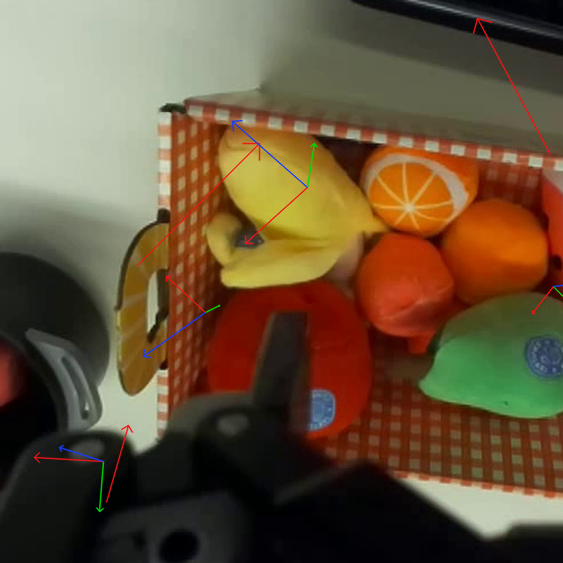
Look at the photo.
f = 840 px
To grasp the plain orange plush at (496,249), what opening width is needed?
0.051 meters

